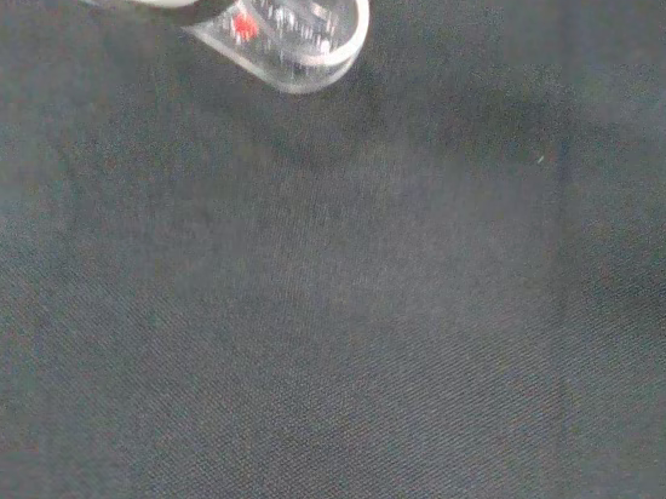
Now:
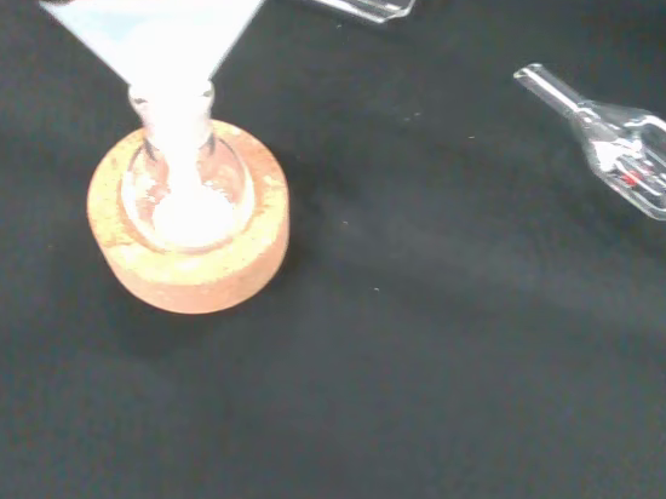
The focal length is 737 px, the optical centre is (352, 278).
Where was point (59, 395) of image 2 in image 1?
out of view
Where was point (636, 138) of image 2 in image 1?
out of view
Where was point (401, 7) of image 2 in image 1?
out of view
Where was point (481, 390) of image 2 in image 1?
out of view
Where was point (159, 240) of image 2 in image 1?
out of view
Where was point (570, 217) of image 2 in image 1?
[138, 108]
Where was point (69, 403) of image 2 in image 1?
out of view
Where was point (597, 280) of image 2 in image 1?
[184, 212]
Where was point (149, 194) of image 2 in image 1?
out of view
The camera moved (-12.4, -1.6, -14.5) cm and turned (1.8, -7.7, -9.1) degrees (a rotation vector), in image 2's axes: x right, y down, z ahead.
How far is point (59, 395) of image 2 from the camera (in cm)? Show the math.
Same point in image 1: out of view, so can't triangulate
Depth ≈ 29.2 cm
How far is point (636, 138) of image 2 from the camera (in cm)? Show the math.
Same point in image 1: out of view, so can't triangulate
Depth ≈ 34.3 cm
